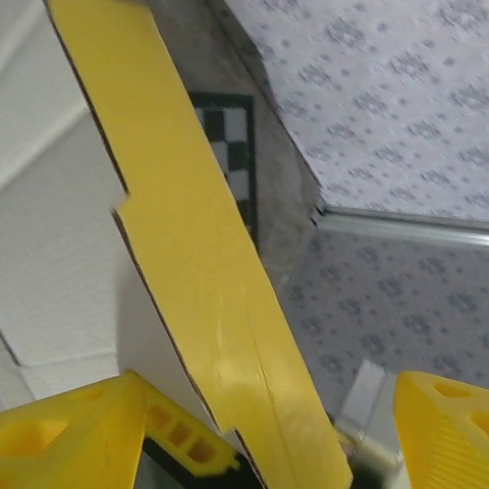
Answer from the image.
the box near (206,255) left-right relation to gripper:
Left
